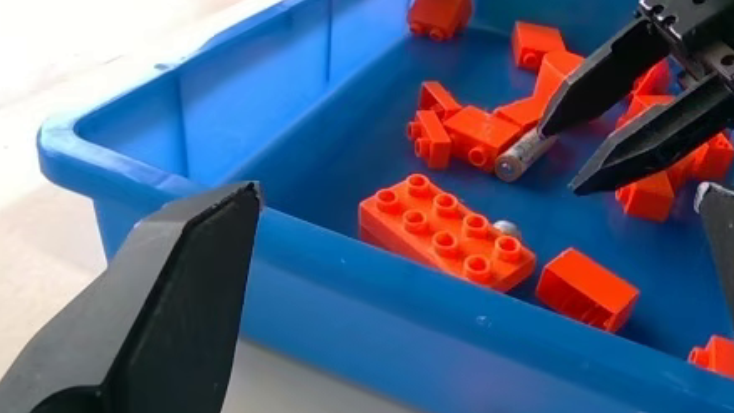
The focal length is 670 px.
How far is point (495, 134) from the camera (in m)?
0.30
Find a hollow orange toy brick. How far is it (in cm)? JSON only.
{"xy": [412, 219], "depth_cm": 24.0}
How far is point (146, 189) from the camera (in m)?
0.17
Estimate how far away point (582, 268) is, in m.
0.23
